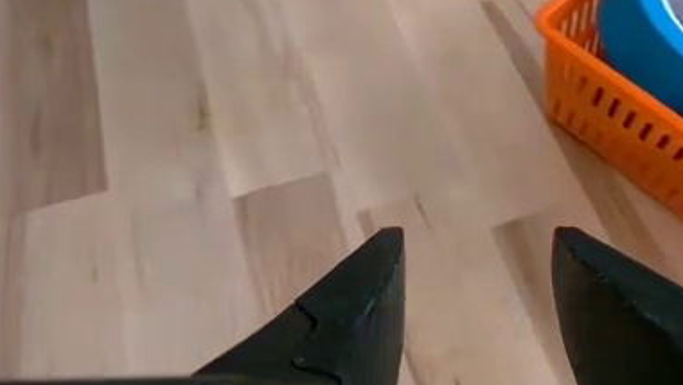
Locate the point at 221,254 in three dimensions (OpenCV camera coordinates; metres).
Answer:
(-0.043, 0.022, 0.226)

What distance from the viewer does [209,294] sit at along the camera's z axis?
0.721 ft

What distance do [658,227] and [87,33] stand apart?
0.862 feet

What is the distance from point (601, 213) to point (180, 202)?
0.541ft

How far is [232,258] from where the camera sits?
0.740 feet

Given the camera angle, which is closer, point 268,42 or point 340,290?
point 340,290

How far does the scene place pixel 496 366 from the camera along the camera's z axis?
20.0 cm

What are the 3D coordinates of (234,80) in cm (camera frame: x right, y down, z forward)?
(-4.6, -5.0, 26.3)

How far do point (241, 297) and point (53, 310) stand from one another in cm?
6.4

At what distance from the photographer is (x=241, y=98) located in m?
0.26

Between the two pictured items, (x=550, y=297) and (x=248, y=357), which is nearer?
(x=248, y=357)

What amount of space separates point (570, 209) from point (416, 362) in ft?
0.28

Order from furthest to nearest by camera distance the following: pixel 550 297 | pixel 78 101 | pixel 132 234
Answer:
pixel 78 101 > pixel 132 234 > pixel 550 297

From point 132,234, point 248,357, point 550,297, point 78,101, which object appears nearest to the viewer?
point 248,357

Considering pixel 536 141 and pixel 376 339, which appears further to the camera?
pixel 536 141

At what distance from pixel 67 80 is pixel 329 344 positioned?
0.24 metres

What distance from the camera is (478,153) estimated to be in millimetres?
238

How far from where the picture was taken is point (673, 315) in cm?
6.6

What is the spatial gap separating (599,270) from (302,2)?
233 millimetres

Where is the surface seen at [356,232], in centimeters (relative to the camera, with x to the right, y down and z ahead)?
(0.7, 1.5, 22.6)

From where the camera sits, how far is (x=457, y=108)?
24.9cm

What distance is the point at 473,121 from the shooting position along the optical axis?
0.804 ft

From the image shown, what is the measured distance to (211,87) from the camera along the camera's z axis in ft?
0.86
